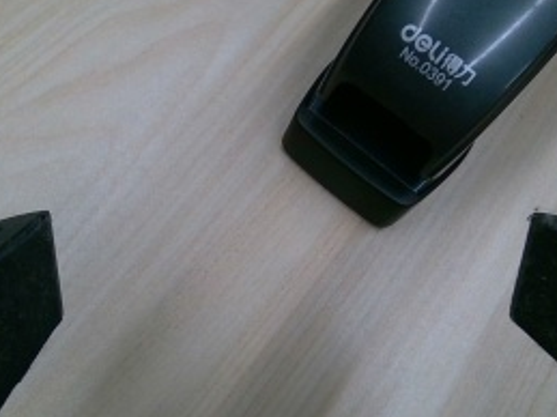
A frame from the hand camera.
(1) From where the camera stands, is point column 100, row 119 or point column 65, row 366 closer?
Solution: Point column 65, row 366
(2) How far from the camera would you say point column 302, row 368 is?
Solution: 12.9 centimetres
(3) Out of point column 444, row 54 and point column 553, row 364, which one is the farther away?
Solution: Point column 553, row 364
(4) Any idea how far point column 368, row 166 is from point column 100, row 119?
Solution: 8.4 centimetres
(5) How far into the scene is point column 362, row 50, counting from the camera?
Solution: 12.8 centimetres
